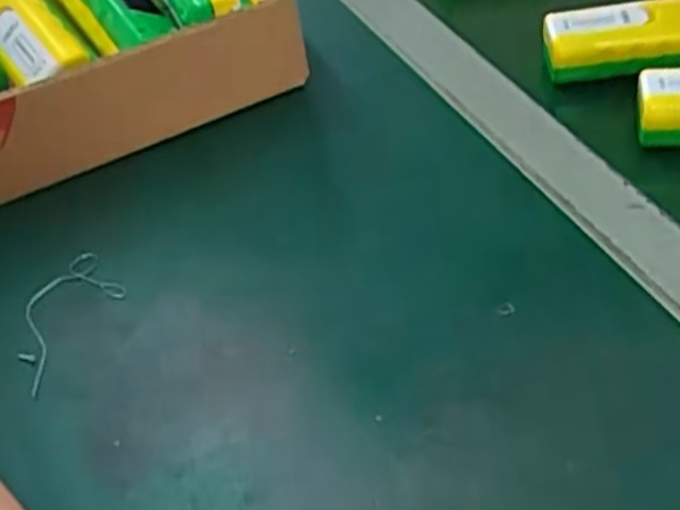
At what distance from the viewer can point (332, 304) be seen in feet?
1.420

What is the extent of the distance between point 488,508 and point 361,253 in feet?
0.490

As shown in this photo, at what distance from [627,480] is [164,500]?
0.192 m

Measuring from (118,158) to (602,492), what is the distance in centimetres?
33.1

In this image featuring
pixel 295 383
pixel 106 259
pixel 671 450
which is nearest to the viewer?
pixel 671 450

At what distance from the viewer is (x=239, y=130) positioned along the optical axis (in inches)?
21.23

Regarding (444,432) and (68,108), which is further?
(68,108)

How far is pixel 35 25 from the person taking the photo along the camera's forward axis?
50.3 centimetres

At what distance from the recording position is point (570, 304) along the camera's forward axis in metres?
0.415

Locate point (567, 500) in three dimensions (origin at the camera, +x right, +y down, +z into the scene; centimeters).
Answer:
(9.2, 9.9, 35.1)

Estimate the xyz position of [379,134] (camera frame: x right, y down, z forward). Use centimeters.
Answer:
(2.2, -6.8, 49.4)

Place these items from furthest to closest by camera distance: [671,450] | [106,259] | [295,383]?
[106,259] > [295,383] > [671,450]

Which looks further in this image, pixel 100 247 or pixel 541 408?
pixel 100 247

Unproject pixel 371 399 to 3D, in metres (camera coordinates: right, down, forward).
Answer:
(0.014, 0.064, 0.391)

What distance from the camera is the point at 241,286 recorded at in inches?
17.80

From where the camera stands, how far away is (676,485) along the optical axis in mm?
350

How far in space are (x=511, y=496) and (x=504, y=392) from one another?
4.9cm

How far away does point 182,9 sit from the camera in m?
0.522

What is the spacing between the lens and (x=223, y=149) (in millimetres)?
529

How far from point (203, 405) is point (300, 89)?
0.230m

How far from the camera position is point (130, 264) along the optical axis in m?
0.469

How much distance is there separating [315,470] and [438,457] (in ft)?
0.173

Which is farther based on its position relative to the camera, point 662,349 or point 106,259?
point 106,259
